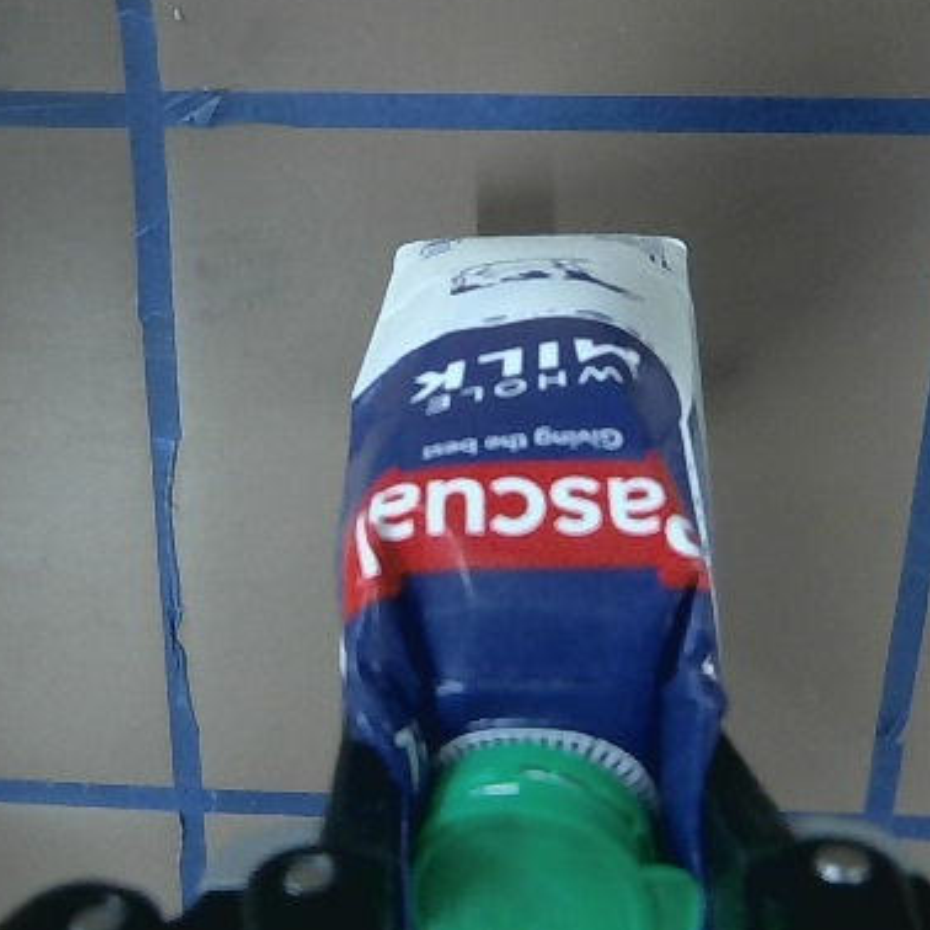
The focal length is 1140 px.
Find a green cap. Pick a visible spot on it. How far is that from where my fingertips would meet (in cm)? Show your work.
Where the fingertips would meet: at (529, 768), depth: about 16.0 cm
Green cap: at (540, 850), depth: about 12.9 cm
Ahead = object depth - fingertip depth = 12.9 - 16.0 = -3.1 cm
Right of the fingertips: about -0.1 cm
Down from the fingertips: about -0.2 cm
Straight-line distance = sqrt(ahead^2 + right^2 + down^2) = sqrt((-3.1)^2 + (-0.1)^2 + (-0.2)^2) = 3.1 cm
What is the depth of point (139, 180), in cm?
33.4
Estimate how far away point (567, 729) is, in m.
0.137
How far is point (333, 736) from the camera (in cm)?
39.0
